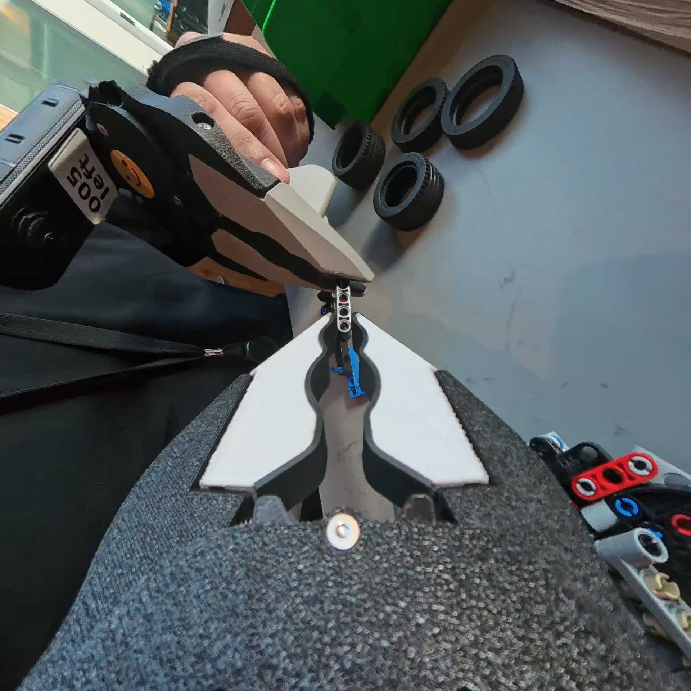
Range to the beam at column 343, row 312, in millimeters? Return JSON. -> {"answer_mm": 146}
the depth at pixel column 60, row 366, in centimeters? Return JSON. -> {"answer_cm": 20.8}
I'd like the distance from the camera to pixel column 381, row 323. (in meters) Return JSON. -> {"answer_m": 0.208}
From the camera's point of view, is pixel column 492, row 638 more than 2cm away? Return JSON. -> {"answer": true}
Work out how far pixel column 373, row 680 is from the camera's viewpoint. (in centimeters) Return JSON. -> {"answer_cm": 3.7}
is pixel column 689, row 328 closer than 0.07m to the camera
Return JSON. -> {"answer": false}
